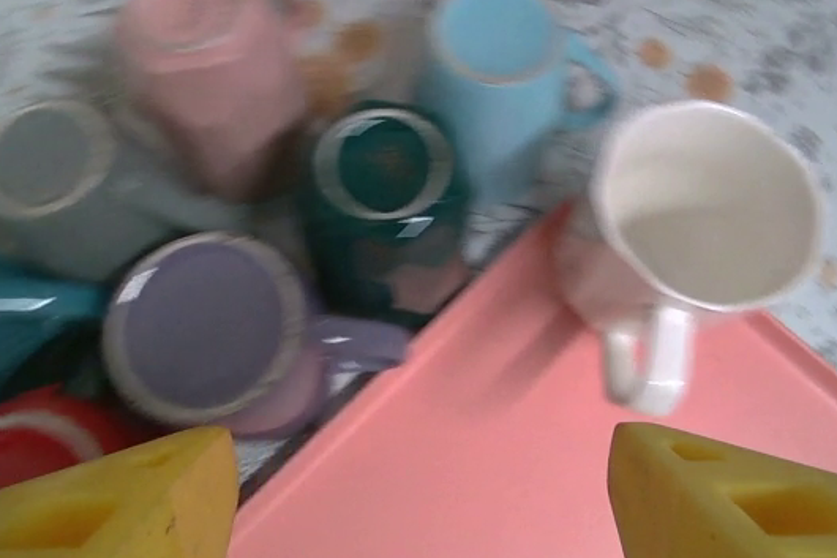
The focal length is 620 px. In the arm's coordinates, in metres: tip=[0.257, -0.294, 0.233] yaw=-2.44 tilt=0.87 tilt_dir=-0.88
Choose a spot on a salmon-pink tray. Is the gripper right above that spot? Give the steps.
Salmon-pink tray: pixel (454, 486)
Going straight down, the gripper lands at: (414, 483)
Offset right in the picture ≈ 0.019 m
Offset up in the picture ≈ -0.001 m
Picture right, in the arm's axes = (cos(yaw), sin(yaw)) = (cos(-2.44), sin(-2.44)) = (-0.764, -0.645)
Picture up, in the arm's axes = (-sin(yaw), cos(yaw)) = (0.645, -0.764)
Move = offset right · picture right + offset up · picture up = 0.019 · (-0.764, -0.645) + (-0.001) · (0.645, -0.764) = (-0.015, -0.011) m
Target = tip + move = (0.257, -0.294) + (-0.015, -0.011) = (0.242, -0.305) m
Distance to move = √((-0.015)² + (-0.011)²) = 0.019 m
Lined up (within 0.02 m)? 0.019 < 0.02, so yes
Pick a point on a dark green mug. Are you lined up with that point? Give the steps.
Dark green mug: pixel (382, 203)
Going straight down, the gripper lands at: (414, 483)
Offset right in the picture ≈ -0.011 m
Offset up in the picture ≈ 0.092 m
Picture right, in the arm's axes = (cos(yaw), sin(yaw)) = (cos(-2.44), sin(-2.44)) = (-0.764, -0.645)
Picture up, in the arm's axes = (-sin(yaw), cos(yaw)) = (0.645, -0.764)
Move = offset right · picture right + offset up · picture up = -0.011 · (-0.764, -0.645) + 0.092 · (0.645, -0.764) = (0.068, -0.063) m
Target = tip + move = (0.257, -0.294) + (0.068, -0.063) = (0.325, -0.357) m
Distance to move = √(0.068² + (-0.063)²) = 0.093 m
Lined up (within 0.02 m)? 0.093 ≥ 0.02, so no
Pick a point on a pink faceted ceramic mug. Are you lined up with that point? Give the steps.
Pink faceted ceramic mug: pixel (207, 43)
Going straight down, the gripper lands at: (414, 483)
Offset right in the picture ≈ -0.085 m
Offset up in the picture ≈ 0.165 m
Picture right, in the arm's axes = (cos(yaw), sin(yaw)) = (cos(-2.44), sin(-2.44)) = (-0.764, -0.645)
Picture up, in the arm's axes = (-sin(yaw), cos(yaw)) = (0.645, -0.764)
Move = offset right · picture right + offset up · picture up = -0.085 · (-0.764, -0.645) + 0.165 · (0.645, -0.764) = (0.171, -0.071) m
Target = tip + move = (0.257, -0.294) + (0.171, -0.071) = (0.428, -0.365) m
Distance to move = √(0.171² + (-0.071)²) = 0.185 m
Lined up (within 0.02 m)? 0.185 ≥ 0.02, so no
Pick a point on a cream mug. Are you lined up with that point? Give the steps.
Cream mug: pixel (695, 226)
Going straight down, the gripper lands at: (414, 483)
Offset right in the picture ≈ 0.127 m
Offset up in the picture ≈ 0.104 m
Picture right, in the arm's axes = (cos(yaw), sin(yaw)) = (cos(-2.44), sin(-2.44)) = (-0.764, -0.645)
Picture up, in the arm's axes = (-sin(yaw), cos(yaw)) = (0.645, -0.764)
Move = offset right · picture right + offset up · picture up = 0.127 · (-0.764, -0.645) + 0.104 · (0.645, -0.764) = (-0.030, -0.161) m
Target = tip + move = (0.257, -0.294) + (-0.030, -0.161) = (0.227, -0.455) m
Distance to move = √((-0.030)² + (-0.161)²) = 0.164 m
Lined up (within 0.02 m)? 0.164 ≥ 0.02, so no
